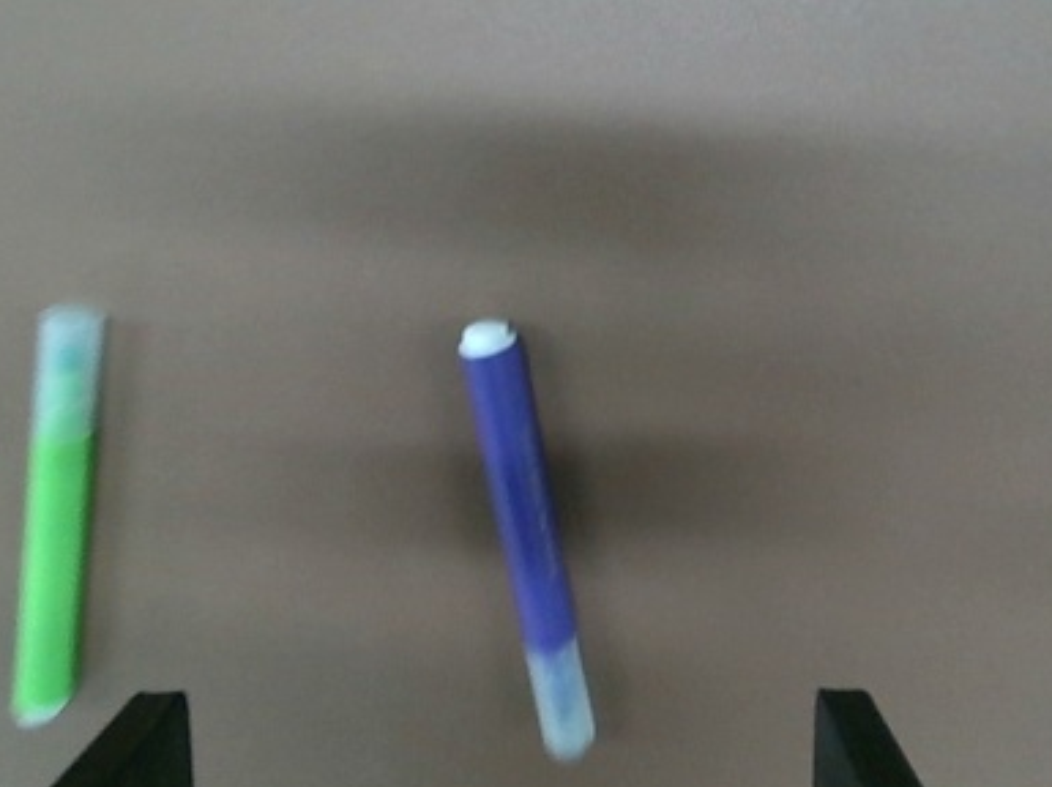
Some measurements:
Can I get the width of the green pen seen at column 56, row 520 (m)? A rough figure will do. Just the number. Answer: 0.02
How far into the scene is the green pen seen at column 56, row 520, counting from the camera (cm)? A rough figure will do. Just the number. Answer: 31
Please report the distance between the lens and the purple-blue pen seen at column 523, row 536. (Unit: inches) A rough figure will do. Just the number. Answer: 11
